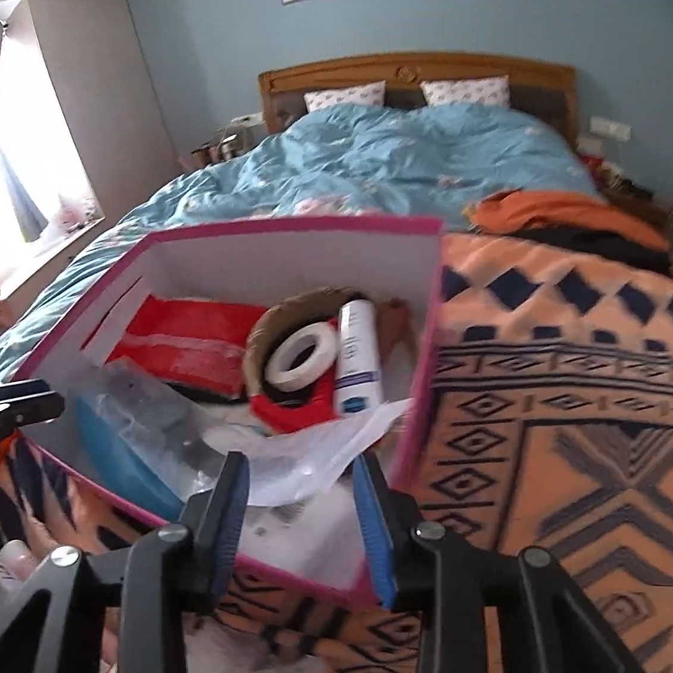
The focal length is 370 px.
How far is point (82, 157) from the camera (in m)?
1.775
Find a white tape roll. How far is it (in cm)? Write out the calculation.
Location: (318, 335)
Edges: (274, 387), (333, 328)
Span in the image = √((333 - 274)² + (387 - 328)²) = 83 px
True span ≈ 5.9 cm
Depth = focal length · true span / span in the image = 370 · 5.9 / 83 = 26.3 cm
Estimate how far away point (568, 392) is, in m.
0.230
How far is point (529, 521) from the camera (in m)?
0.181
